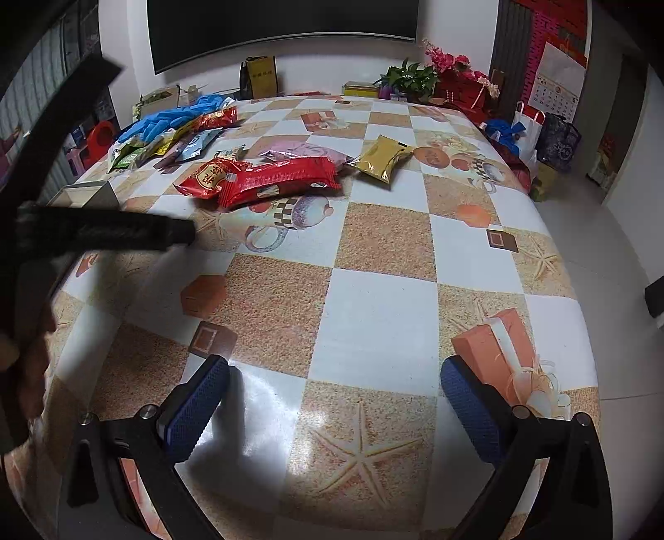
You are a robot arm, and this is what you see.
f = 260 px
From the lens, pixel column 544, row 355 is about 105 millimetres away.
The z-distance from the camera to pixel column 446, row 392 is 99 millimetres.
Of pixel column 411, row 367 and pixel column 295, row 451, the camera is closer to pixel column 295, row 451.
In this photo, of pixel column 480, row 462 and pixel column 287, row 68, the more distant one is pixel column 287, row 68.
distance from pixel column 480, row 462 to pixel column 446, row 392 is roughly 40 millimetres
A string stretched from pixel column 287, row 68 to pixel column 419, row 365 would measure 1733 millimetres.
